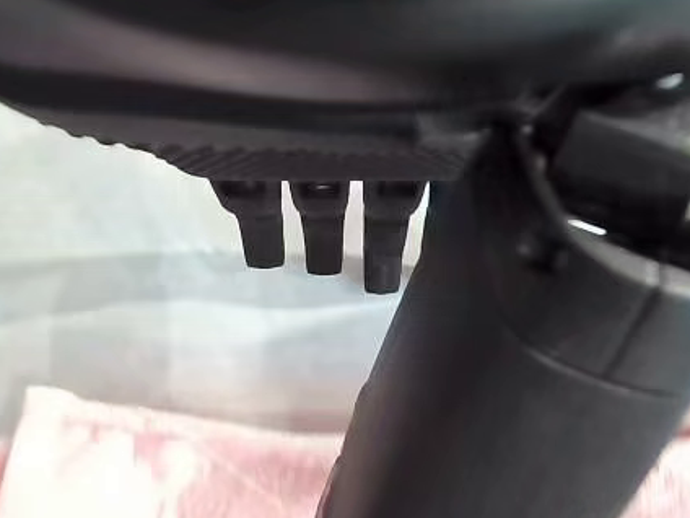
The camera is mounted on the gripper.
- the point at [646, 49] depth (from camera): 4.6 cm
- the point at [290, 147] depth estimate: 6.4 cm
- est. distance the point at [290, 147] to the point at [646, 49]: 4.0 cm
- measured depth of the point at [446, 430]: 6.0 cm
